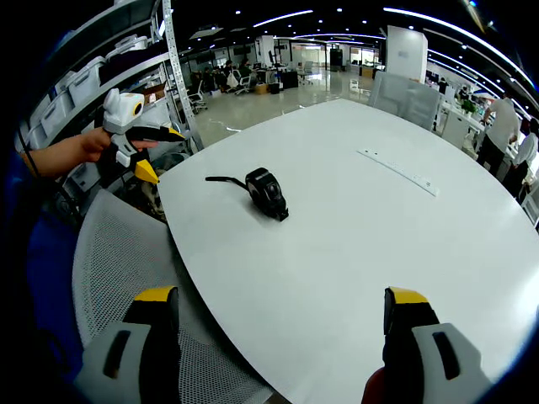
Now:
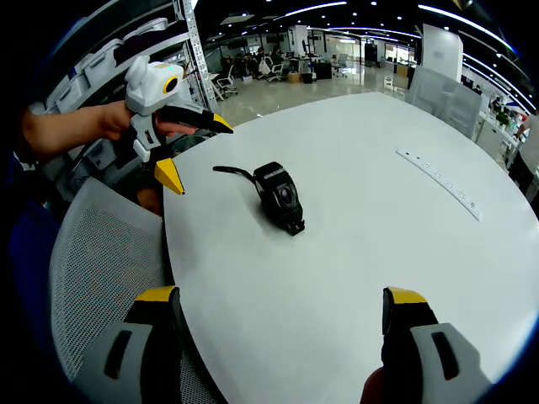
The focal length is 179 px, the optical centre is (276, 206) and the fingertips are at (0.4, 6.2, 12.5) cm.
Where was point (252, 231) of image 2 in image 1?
[248, 222]
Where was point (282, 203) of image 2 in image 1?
[271, 196]
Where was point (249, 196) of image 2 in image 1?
[241, 197]
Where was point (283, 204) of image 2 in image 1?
[271, 197]
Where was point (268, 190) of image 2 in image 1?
[259, 188]
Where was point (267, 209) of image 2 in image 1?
[258, 204]
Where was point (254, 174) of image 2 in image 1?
[246, 178]
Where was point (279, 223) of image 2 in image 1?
[269, 213]
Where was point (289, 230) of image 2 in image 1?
[277, 217]
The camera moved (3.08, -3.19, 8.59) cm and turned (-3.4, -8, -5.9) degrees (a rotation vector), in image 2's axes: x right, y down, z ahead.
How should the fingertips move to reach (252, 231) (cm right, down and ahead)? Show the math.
Same point in image 1: (248, 222)
Lens distortion: small
Without the rotation = (248, 222) rotated by (3.4, 8, 5.9) degrees = (272, 210)
Shift in y = 210 − 231 = -21 px
Pixels from centre = 210 − 206 = 4 px
Depth = (focal length × move down − pixels from centre × move ahead) / shift = (179 × (-3.19) − 4 × 8.59) / (-21) = (-571.01 − 34.36) / (-21) = -605.37 / (-21) = 28.8 cm
Right of the camera = (x − centre x) × depth / focal length = (252 − 276) × 28.8 / 179 = -3.9 cm
Down from the camera = (y − centre y) × depth / focal length = (231 − 206) × 28.8 / 179 = 4.0 cm
From the fingertips = (right, down, depth) − fingertips = (-3.9, 4.0, 28.8) − (0.4, 6.2, 12.5) = (-4.3, -2.2, 16.3) cm
Would closing now pinch that exact spot? no
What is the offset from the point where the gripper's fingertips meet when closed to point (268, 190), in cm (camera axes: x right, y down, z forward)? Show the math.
Same point in image 1: (259, 188)
Lens distortion: small
Without the rotation = (259, 188) rotated by (3.4, 8, 5.9) degrees = (286, 177)
Shift in x = 286 − 268 = 18 px
Pixels from centre = 286 − 276 = 10 px
Depth = (focal length × move right − pixels from centre × move ahead) / shift = (179 × 3.08 − 10 × 8.59) / 18 = (551.32 − 85.9) / 18 = 465.42 / 18 = 25.9 cm
Right of the camera = (x − centre x) × depth / focal length = (268 − 276) × 25.9 / 179 = -1.2 cm
Down from the camera = (y − centre y) × depth / focal length = (190 − 206) × 25.9 / 179 = -2.3 cm
From the fingertips = (right, down, depth) − fingertips = (-1.2, -2.3, 25.9) − (0.4, 6.2, 12.5) = (-1.6, -8.5, 13.4) cm
Would closing now pinch that exact spot? no
